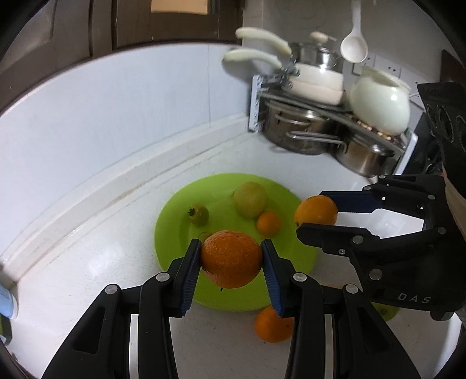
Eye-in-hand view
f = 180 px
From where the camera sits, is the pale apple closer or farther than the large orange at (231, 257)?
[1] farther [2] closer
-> 1
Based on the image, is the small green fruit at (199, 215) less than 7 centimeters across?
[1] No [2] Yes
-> 2
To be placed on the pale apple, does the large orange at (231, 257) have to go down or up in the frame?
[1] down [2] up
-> 2
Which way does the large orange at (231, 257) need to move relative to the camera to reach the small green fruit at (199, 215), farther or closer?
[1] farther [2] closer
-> 1
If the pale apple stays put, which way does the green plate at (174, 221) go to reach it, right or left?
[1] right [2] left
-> 1
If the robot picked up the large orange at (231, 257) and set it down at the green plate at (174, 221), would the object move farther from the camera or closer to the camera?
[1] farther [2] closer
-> 1
